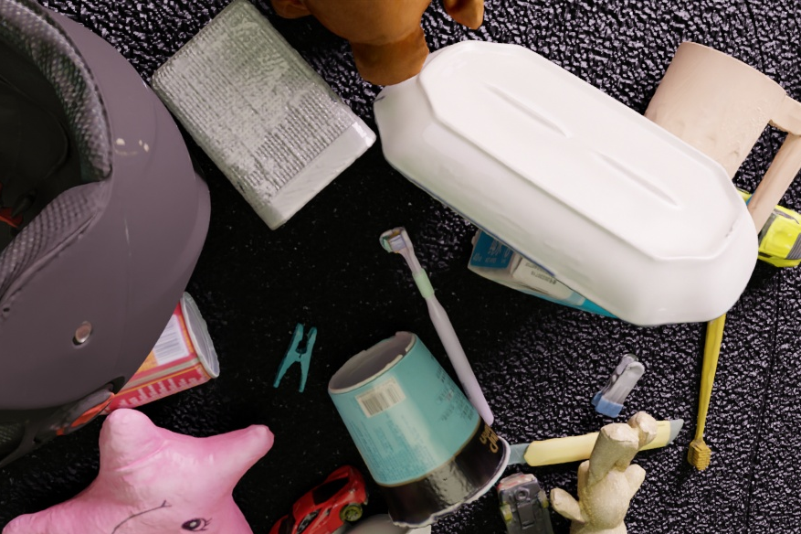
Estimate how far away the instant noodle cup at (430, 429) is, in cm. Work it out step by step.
Endpoints: (380, 341), (470, 503)
Actual size ~ 14.2 cm
Size in the image = sqrt((470 - 380)**2 + (503 - 341)**2) = 185 px
Focal length ~ 840 px
Distance = focal length * actual size / size in the image = 840 * 14.2 / 185 = 64.5 cm
